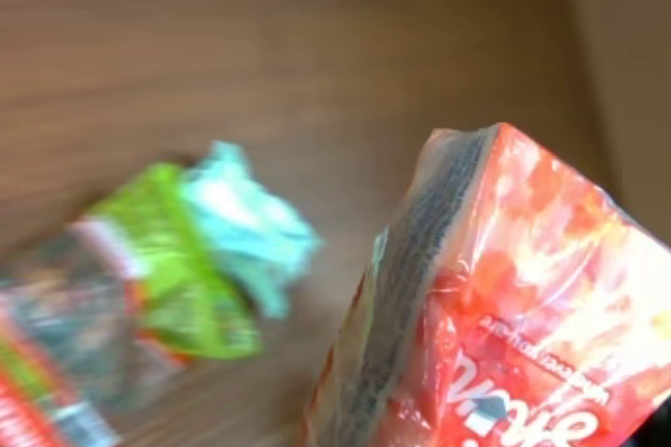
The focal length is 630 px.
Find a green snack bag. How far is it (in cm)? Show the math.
Pixel: (137, 228)
Endpoints: (123, 188), (204, 356)
Size in the image = √((204 - 123)² + (356 - 188)²) = 187 px
True size ≈ 12.5 cm
Depth = focal length × true size / size in the image = 630 × 12.5 / 187 = 42.1 cm
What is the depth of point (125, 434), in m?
0.418
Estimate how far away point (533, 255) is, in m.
0.104
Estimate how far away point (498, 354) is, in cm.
10.7
